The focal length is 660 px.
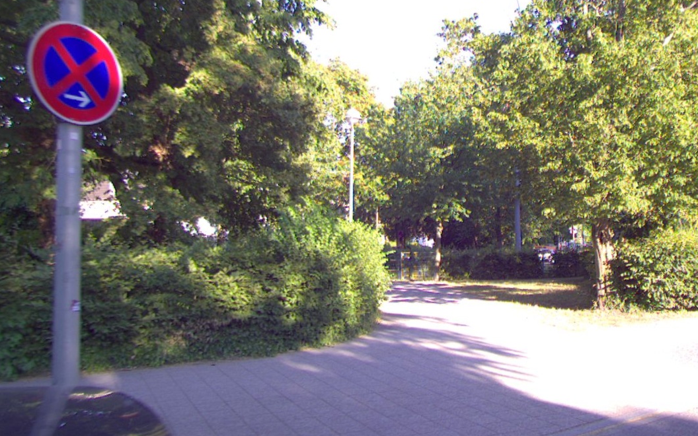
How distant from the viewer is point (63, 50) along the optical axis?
4073 mm

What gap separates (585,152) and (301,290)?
5.95 meters

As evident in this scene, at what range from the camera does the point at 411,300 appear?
54.3 feet

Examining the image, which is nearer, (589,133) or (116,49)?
(116,49)

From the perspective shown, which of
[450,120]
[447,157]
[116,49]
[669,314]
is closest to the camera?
[116,49]

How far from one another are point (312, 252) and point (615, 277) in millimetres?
7226

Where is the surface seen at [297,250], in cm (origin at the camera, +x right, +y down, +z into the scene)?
(-78, 48, 1017)

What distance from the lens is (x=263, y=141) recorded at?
1237cm

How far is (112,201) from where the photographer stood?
1033cm

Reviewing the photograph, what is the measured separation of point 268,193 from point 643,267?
778 cm

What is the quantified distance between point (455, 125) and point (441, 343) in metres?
17.9

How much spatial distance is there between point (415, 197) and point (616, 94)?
1551 centimetres

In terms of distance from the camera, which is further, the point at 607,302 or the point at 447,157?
the point at 447,157

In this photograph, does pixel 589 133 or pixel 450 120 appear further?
pixel 450 120

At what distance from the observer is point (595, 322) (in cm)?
1204

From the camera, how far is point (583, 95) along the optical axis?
11.7 metres

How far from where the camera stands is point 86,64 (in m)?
4.19

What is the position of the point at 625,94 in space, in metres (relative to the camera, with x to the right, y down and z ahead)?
(4.87, -2.10, 11.24)

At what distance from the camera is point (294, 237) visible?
1008 centimetres

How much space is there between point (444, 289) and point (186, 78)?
13.0 m

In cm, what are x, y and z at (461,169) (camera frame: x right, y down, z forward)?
(424, -175, 2436)

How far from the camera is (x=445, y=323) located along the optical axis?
12.4m

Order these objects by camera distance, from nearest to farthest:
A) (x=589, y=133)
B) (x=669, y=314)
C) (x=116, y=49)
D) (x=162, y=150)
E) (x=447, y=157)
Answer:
1. (x=116, y=49)
2. (x=162, y=150)
3. (x=669, y=314)
4. (x=589, y=133)
5. (x=447, y=157)
